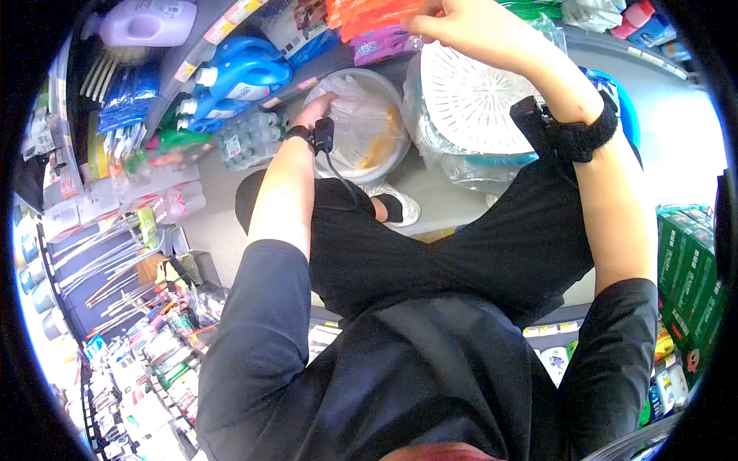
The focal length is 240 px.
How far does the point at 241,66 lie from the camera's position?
47.7 cm

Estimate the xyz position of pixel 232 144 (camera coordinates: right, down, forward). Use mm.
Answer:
(-535, -305, 734)

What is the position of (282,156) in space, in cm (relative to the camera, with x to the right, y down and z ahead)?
(-14.7, -11.1, 34.5)

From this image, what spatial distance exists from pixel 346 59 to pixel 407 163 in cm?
38.9

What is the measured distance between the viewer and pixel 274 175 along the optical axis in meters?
0.322

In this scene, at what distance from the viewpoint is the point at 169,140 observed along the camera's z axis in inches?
31.03

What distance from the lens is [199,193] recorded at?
4.311ft

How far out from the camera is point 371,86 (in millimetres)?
547

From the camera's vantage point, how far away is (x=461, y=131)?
406 millimetres

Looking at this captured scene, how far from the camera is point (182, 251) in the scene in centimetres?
165.0

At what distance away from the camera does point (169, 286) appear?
1406 millimetres

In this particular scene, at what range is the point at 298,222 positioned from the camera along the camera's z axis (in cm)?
30.6

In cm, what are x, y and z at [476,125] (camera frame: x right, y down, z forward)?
(20.1, -19.9, 40.5)

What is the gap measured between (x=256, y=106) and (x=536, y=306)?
1.017 m
